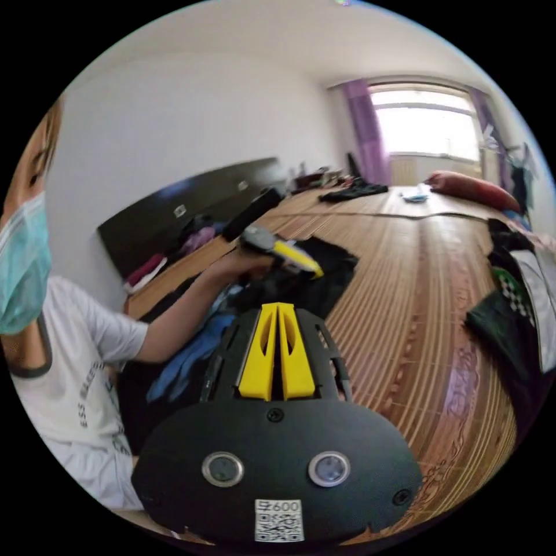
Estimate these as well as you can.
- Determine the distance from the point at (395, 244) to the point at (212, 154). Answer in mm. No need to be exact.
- about 2872 mm
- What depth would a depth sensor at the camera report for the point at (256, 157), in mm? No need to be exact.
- about 2552 mm
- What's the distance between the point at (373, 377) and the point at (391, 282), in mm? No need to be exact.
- about 333 mm
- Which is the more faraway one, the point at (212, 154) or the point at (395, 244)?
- the point at (212, 154)
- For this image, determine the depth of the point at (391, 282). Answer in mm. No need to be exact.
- about 472 mm
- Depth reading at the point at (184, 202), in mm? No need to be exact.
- about 1974 mm
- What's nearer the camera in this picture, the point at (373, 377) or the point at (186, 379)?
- the point at (373, 377)
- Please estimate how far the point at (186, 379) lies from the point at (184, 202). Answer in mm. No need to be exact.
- about 2371 mm
